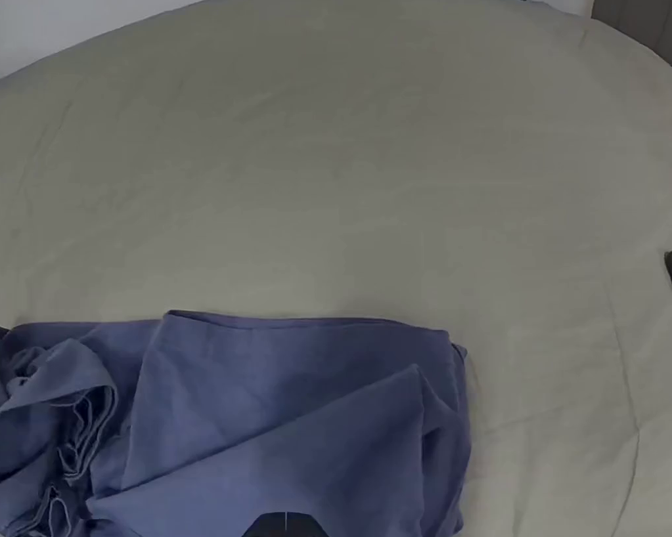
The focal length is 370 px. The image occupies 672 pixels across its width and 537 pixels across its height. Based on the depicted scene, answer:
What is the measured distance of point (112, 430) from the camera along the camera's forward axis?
183mm

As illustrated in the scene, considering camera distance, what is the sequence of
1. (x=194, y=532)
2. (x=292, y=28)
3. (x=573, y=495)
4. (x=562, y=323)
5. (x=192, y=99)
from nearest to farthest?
(x=194, y=532)
(x=573, y=495)
(x=562, y=323)
(x=192, y=99)
(x=292, y=28)

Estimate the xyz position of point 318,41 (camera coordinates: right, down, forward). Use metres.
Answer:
(-0.015, -0.348, 0.511)

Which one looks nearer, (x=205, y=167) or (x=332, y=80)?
(x=205, y=167)

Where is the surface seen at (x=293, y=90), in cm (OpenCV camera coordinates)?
(-4.3, -21.0, 41.2)

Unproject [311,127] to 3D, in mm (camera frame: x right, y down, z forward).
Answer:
(-21, -143, 365)

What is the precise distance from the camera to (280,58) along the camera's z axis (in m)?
0.47

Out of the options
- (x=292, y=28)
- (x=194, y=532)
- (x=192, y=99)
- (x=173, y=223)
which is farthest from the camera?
(x=292, y=28)

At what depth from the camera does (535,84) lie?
1.418 feet

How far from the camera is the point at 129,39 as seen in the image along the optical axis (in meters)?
0.70

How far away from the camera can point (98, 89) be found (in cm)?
50.4

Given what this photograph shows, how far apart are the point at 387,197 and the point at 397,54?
29.5 cm

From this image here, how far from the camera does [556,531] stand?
161 millimetres

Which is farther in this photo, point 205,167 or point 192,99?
point 192,99

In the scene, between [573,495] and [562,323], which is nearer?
[573,495]

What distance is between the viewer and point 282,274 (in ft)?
0.87

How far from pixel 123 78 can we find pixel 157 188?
352 mm

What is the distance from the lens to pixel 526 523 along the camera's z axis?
6.54 inches

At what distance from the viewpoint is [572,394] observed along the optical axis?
0.21 m

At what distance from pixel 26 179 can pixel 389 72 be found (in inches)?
18.85

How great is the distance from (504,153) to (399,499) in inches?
12.79

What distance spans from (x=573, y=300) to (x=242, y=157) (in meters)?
0.31

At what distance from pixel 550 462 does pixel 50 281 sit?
0.42 metres
